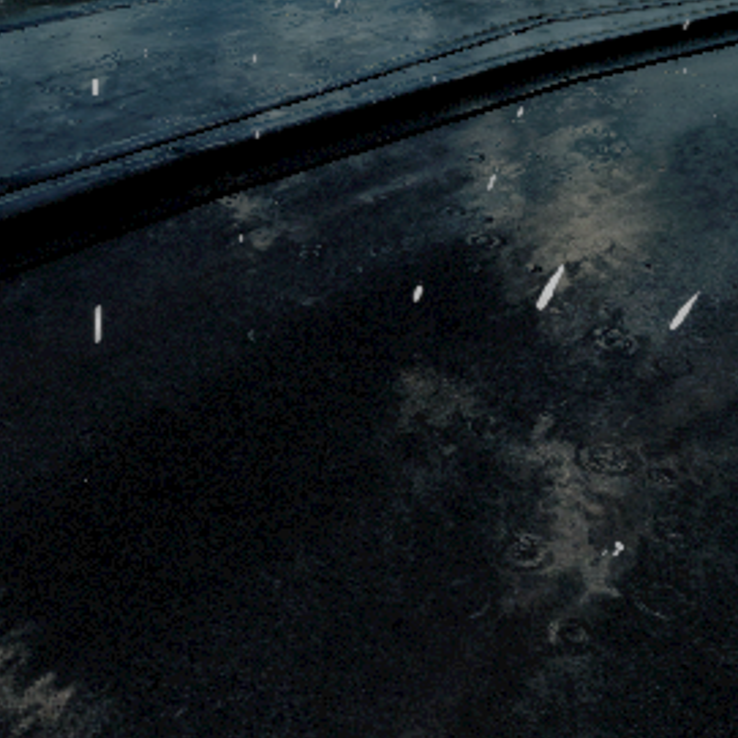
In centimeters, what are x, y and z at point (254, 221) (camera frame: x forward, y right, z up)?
(790, -98, 118)

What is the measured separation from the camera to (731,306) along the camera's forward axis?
6.44 metres

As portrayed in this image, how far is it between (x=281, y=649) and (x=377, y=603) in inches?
20.3

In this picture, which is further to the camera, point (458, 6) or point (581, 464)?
point (458, 6)

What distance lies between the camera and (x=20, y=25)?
13.9 m

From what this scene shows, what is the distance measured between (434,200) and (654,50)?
18.3 feet

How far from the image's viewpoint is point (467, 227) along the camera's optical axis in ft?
25.3

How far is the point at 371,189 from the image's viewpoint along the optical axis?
8.49 metres

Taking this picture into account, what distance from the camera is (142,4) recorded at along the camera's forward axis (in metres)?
15.0

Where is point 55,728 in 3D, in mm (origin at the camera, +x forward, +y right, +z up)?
(3386, -1306, -1492)

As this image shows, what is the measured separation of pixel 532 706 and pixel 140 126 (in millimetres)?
7501

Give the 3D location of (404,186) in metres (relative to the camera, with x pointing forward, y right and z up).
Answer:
(8.53, 0.32, 1.57)

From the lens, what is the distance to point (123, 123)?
936cm

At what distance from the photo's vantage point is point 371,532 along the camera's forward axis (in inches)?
174

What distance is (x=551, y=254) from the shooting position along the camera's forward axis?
7230 mm

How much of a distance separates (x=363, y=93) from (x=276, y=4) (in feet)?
15.6

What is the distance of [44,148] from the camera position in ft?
28.8

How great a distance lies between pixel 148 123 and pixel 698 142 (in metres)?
5.48

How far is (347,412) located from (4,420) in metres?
2.10
